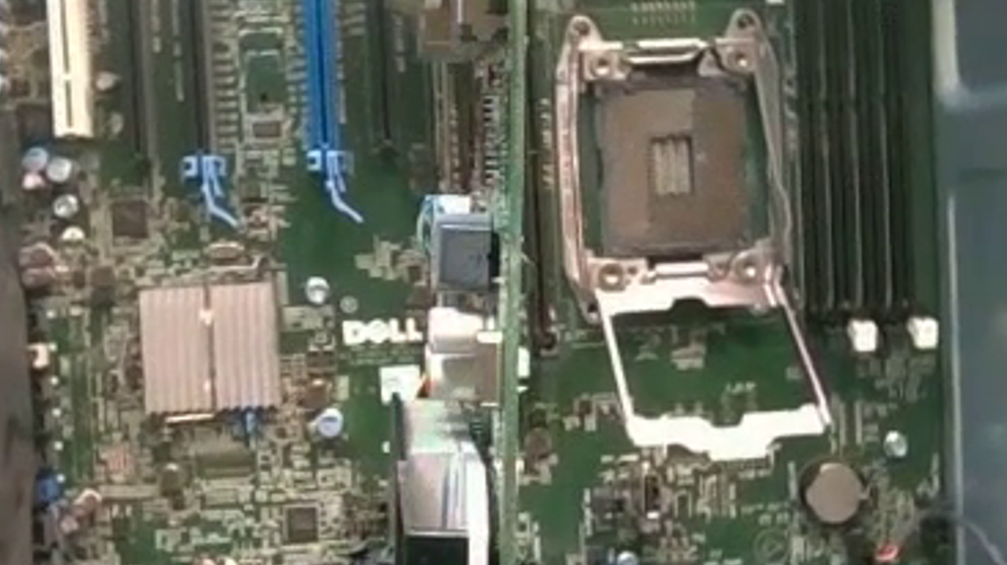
[request] Width across the square processor socket near <670, 133>, please.
A. 1.1 inches B. 2.0 inches
[reply] B. 2.0 inches
[request] distance the motherboard near <262, 187> and the square processor socket near <670, 133>
A. 9.7 inches B. 17.3 inches C. 3.0 inches D. 5.4 inches
[reply] D. 5.4 inches
[request] What distance separates the square processor socket near <670, 133> from the camera?
A. 31.6 inches B. 14.2 inches C. 21.2 inches D. 9.5 inches
[reply] B. 14.2 inches
